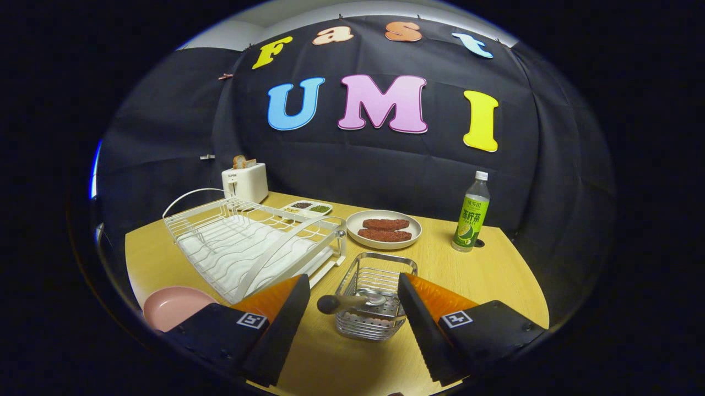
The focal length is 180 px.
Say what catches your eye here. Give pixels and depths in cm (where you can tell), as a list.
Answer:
- small divided dish (307, 208): 55.7 cm
- spoon (352, 302)
- white dish rack (250, 245): 33.8 cm
- white toaster (245, 182): 51.3 cm
- green drink bottle (471, 214): 33.3 cm
- pink plate (175, 306)

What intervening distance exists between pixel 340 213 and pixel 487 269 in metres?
0.451

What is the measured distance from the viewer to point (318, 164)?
0.712 m

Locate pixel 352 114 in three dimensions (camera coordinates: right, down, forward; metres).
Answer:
(-0.019, -0.401, 0.613)

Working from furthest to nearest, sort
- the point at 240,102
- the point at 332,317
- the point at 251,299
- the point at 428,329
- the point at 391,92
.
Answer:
the point at 240,102
the point at 391,92
the point at 332,317
the point at 251,299
the point at 428,329

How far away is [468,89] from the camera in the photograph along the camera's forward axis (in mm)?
468

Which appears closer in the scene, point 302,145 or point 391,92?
point 391,92

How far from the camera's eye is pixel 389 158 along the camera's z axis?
63.8 centimetres

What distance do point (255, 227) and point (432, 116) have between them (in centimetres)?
71.5

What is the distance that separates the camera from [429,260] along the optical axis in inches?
12.95

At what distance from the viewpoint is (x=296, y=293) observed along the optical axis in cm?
10.4

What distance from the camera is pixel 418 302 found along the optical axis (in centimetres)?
9.4

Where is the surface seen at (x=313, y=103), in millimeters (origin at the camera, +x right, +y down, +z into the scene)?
(-186, -497, 631)

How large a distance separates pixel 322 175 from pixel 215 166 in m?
0.733

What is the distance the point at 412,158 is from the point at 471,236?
0.395 metres

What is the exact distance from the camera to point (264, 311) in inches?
3.05

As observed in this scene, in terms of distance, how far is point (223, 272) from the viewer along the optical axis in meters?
0.236

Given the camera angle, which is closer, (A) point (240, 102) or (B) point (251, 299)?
(B) point (251, 299)
